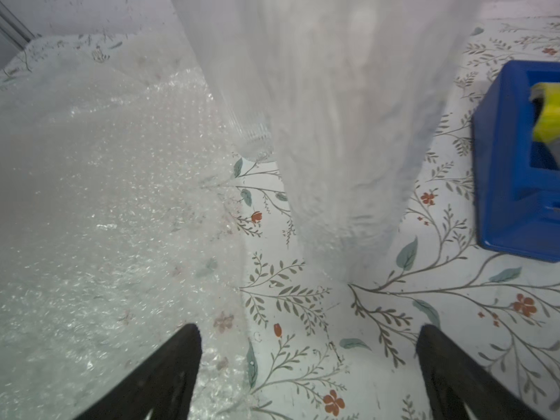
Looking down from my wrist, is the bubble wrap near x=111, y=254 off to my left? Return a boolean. true
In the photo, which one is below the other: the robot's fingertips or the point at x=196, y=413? The point at x=196, y=413 appears below the robot's fingertips in the photo.
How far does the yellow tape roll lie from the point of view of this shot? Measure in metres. Somewhere near 0.171 m.
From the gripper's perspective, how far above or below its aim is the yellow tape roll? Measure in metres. Nudge it 0.079 m up.
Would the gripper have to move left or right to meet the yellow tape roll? Confirmed: right.
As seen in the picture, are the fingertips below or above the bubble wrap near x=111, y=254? The fingertips appear below the bubble wrap near x=111, y=254 in the picture.
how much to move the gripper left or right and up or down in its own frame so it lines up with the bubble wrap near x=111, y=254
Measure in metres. Move the gripper 0.209 m left and 0.063 m down.
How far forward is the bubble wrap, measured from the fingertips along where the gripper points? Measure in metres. 0.133 m forward.
